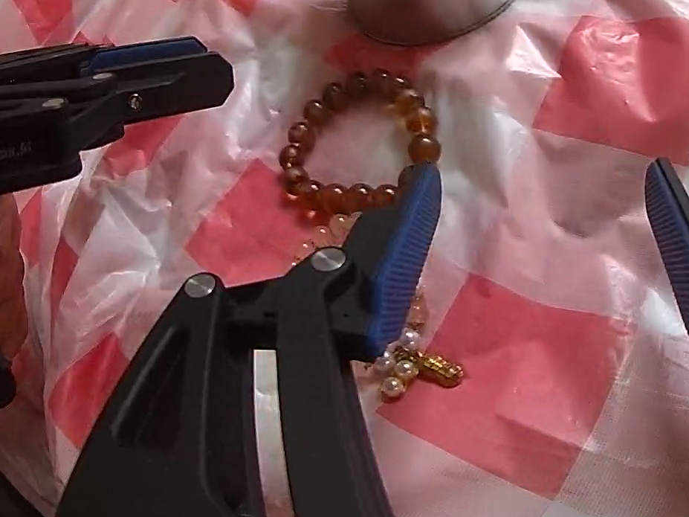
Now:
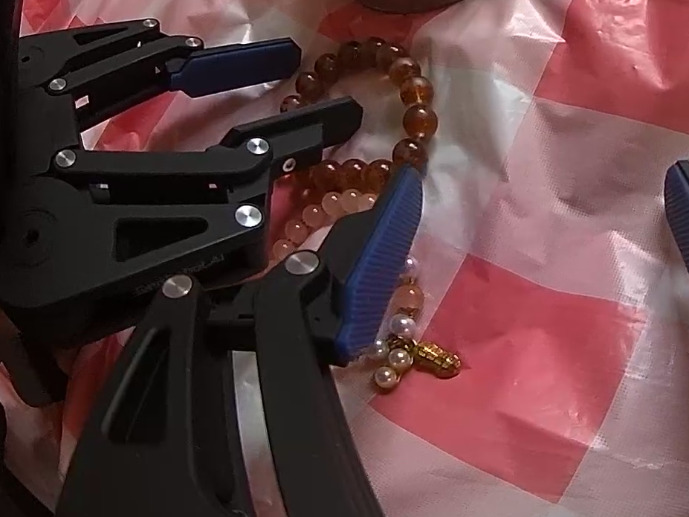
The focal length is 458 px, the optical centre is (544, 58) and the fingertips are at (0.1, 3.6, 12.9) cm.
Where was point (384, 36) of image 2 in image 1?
[389, 67]
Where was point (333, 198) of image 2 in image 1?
[340, 220]
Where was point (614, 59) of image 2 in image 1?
[607, 93]
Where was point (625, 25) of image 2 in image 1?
[617, 62]
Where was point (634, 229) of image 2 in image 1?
[624, 250]
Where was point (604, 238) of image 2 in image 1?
[597, 258]
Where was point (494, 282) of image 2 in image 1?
[495, 298]
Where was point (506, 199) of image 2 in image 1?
[506, 222]
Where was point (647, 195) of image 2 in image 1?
[637, 218]
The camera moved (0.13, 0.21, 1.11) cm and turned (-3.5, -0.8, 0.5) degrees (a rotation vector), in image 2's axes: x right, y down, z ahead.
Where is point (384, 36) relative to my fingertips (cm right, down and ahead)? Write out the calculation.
Same point in image 1: (389, 67)
Lens distortion: small
Corrected for the turn = (389, 67) rotated by (3.5, 0.8, -0.5) degrees = (396, 40)
Parallax in x = 396 − 384 = 12 px
Pixels from centre = 396 − 544 = -148 px
Depth = (focal length × move right − pixels from centre × move ahead) / parallax = (458 × 0.13 − (-148) × 1.11) / 12 = (59.54 − (-164.28)) / 12 = 223.82 / 12 = 18.7 cm
Right of the camera ≈ -6.8 cm
Down from the camera ≈ -1.0 cm
From the fingertips = (right, down, depth) − fingertips = (-6.8, -1.0, 18.7) − (0.1, 3.6, 12.9) = (-6.9, -4.6, 5.8) cm
Between the fingers? no
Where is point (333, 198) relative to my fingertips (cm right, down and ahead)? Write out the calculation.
Same point in image 1: (340, 220)
Lens distortion: large, but it has little effect on this depth
Corrected for the turn = (340, 220) rotated by (3.5, 0.8, -0.5) degrees = (353, 190)
Parallax in x = 353 − 333 = 20 px
Pixels from centre = 353 − 544 = -191 px
Depth = (focal length × move right − pixels from centre × move ahead) / parallax = (458 × 0.13 − (-191) × 1.11) / 20 = (59.54 − (-212.01)) / 20 = 271.55 / 20 = 13.6 cm
Right of the camera ≈ -7.0 cm
Down from the camera ≈ 4.7 cm
From the fingertips = (right, down, depth) − fingertips = (-7.0, 4.7, 13.6) − (0.1, 3.6, 12.9) = (-7.1, 1.1, 0.7) cm
Between the fingers? no
